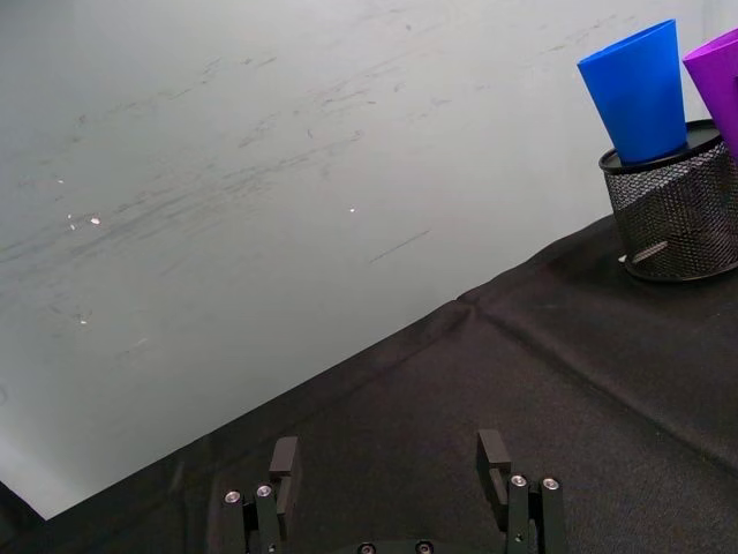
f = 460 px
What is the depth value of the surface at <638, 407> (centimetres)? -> Roughly 26.9 centimetres from the viewpoint.
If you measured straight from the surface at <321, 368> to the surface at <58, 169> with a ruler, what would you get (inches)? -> Close to 17.8 inches.
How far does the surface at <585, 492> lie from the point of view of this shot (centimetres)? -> Somewhere near 23.8 centimetres.
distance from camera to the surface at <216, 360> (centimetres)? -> The surface at <216, 360> sits about 66.9 centimetres away.
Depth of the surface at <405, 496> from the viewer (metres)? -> Somewhere near 0.274 metres.
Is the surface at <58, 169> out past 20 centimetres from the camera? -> Yep.
